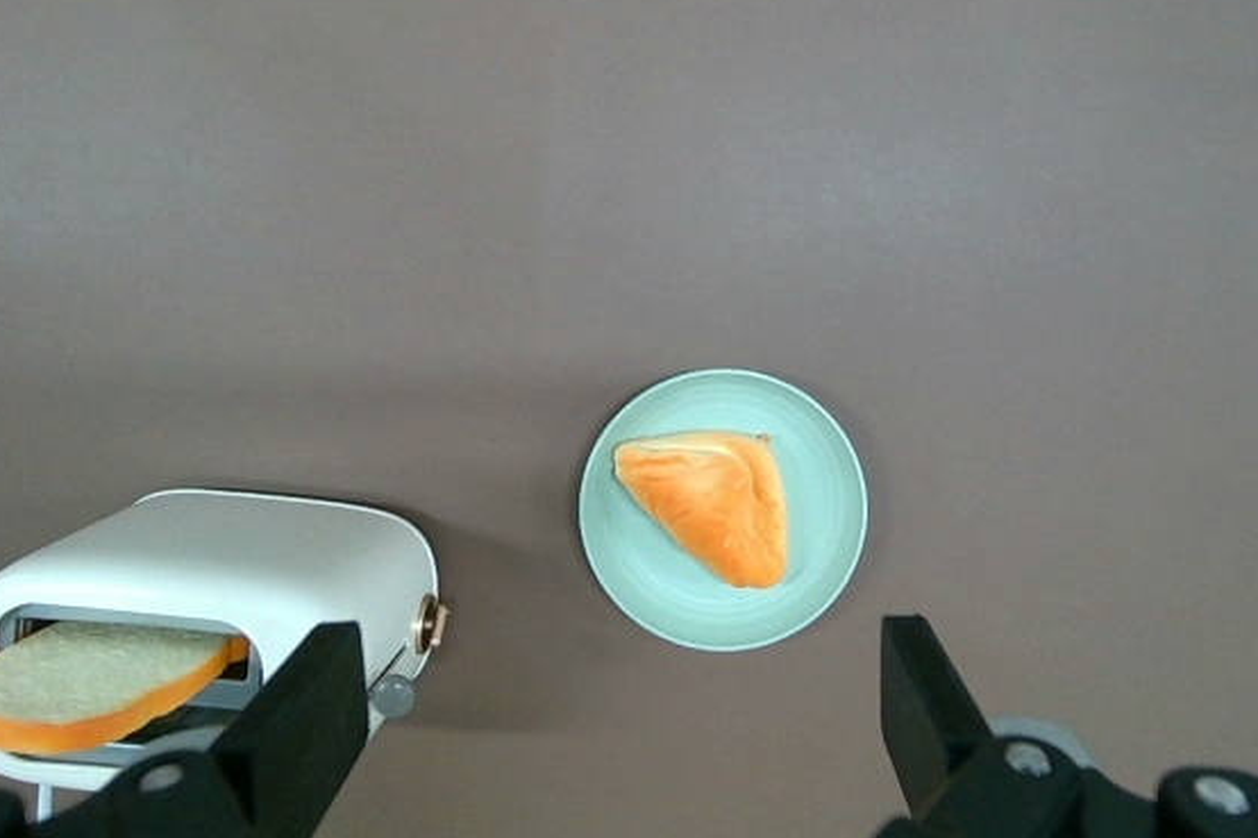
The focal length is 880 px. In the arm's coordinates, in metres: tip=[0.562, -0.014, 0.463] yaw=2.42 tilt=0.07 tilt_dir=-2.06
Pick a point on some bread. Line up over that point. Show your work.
Bread: at (89, 677)
Going straight down, the gripper lands at: (688, 350)
Offset right in the picture ≈ -0.303 m
Offset up in the picture ≈ -0.141 m
Picture right, in the arm's axes = (cos(yaw), sin(yaw)) = (cos(2.42), sin(2.42)) = (-0.751, 0.661)
Picture up, in the arm's axes = (-sin(yaw), cos(yaw)) = (-0.661, -0.751)
Move = offset right × picture right + offset up × picture up = -0.303 × (-0.751, 0.661) + (-0.141) × (-0.661, -0.751) = (0.321, -0.094) m
New position = tip + move = (0.562, -0.014) + (0.321, -0.094) = (0.883, -0.108) m
Distance to move = √(0.321² + (-0.094)²) = 0.334 m
Lined up before the move (within 0.02 m)? 0.334 ≥ 0.02, so no
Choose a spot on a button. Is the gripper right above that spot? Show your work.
Button: at (393, 698)
Going straight down, the gripper lands at: (688, 350)
Offset right in the picture ≈ -0.168 m
Offset up in the picture ≈ -0.181 m
Picture right, in the arm's axes = (cos(yaw), sin(yaw)) = (cos(2.42), sin(2.42)) = (-0.751, 0.661)
Picture up, in the arm's axes = (-sin(yaw), cos(yaw)) = (-0.661, -0.751)
Move = offset right × picture right + offset up × picture up = -0.168 × (-0.751, 0.661) + (-0.181) × (-0.661, -0.751) = (0.246, 0.025) m
New position = tip + move = (0.562, -0.014) + (0.246, 0.025) = (0.808, 0.011) m
Distance to move = √(0.246² + 0.025²) = 0.247 m
Lined up (within 0.02 m)? 0.247 ≥ 0.02, so no
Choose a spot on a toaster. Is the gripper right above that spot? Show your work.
Toaster: at (200, 571)
Going straight down, the gripper lands at: (688, 350)
Offset right in the picture ≈ -0.275 m
Offset up in the picture ≈ -0.106 m
Picture right, in the arm's axes = (cos(yaw), sin(yaw)) = (cos(2.42), sin(2.42)) = (-0.751, 0.661)
Picture up, in the arm's axes = (-sin(yaw), cos(yaw)) = (-0.661, -0.751)
Move = offset right × picture right + offset up × picture up = -0.275 × (-0.751, 0.661) + (-0.106) × (-0.661, -0.751) = (0.277, -0.102) m
New position = tip + move = (0.562, -0.014) + (0.277, -0.102) = (0.839, -0.116) m
Distance to move = √(0.277² + (-0.102)²) = 0.295 m
Lined up (within 0.02 m)? 0.295 ≥ 0.02, so no
